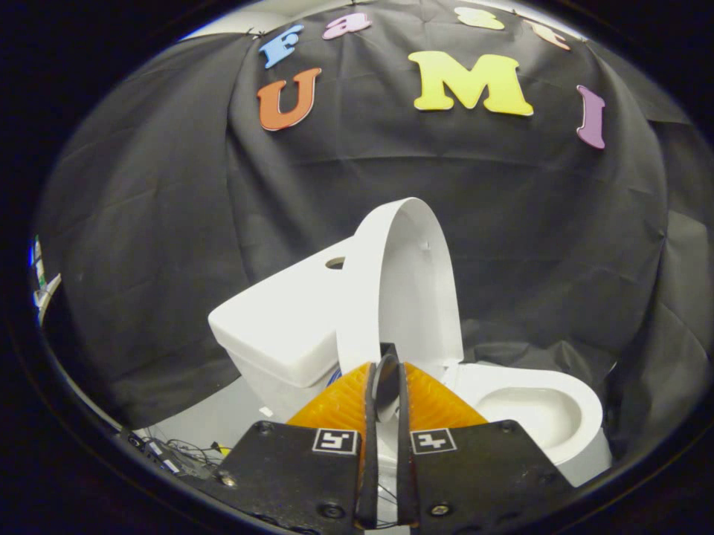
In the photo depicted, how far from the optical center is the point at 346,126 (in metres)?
0.740

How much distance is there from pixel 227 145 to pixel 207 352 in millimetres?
1142

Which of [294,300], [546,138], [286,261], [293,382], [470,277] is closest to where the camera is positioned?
[293,382]

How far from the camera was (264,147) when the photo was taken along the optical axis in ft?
2.863

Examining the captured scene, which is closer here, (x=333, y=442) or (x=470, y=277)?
(x=333, y=442)

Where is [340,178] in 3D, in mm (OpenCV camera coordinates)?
(-73, -387, 857)

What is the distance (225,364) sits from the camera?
0.968 m

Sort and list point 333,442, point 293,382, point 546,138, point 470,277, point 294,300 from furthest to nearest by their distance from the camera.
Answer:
point 470,277 > point 546,138 > point 294,300 > point 293,382 > point 333,442

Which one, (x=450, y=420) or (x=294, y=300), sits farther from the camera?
(x=294, y=300)

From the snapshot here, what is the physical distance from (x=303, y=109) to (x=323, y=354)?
994mm

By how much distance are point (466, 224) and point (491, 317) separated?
1.672 feet

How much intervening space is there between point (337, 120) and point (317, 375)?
0.930 meters

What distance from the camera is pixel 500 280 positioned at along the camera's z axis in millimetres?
829

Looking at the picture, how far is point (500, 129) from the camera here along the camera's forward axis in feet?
1.767

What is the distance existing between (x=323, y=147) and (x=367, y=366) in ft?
3.028

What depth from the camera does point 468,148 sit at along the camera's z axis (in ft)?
2.057

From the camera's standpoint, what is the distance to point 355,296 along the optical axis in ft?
0.485

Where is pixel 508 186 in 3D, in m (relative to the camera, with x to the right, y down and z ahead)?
(0.495, -0.321, 0.641)

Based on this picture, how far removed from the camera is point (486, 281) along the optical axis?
857 mm

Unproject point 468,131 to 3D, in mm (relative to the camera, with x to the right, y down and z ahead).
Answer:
(341, -516, 591)

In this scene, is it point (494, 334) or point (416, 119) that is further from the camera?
point (494, 334)

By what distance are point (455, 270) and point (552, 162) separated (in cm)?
61.8

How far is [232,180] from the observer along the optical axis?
95.6cm
